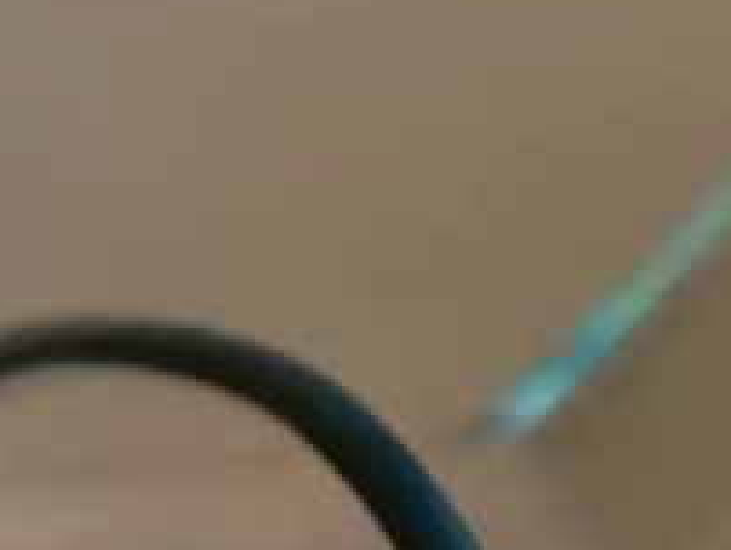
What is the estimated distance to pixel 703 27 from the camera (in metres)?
0.755

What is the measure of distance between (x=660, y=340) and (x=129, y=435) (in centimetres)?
45.7

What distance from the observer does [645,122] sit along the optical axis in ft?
2.698

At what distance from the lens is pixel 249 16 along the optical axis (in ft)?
1.912

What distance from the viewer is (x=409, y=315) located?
890 millimetres

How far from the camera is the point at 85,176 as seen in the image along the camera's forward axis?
24.44 inches

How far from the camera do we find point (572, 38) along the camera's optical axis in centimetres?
70.6

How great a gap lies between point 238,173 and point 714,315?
479mm

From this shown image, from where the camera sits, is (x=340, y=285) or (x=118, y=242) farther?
(x=340, y=285)

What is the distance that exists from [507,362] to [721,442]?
201 mm

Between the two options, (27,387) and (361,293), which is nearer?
(27,387)

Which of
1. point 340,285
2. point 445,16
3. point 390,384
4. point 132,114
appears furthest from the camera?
point 390,384

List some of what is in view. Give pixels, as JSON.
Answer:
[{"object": "thin black cable", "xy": [365, 475]}]

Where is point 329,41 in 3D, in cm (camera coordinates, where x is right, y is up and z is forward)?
(-1.5, 11.6, 61.9)

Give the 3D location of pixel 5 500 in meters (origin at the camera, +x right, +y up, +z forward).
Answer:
(-0.224, -0.145, 0.790)

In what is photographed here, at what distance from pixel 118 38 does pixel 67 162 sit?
7.6cm

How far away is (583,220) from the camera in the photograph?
894 mm

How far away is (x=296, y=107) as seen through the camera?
2.128 ft
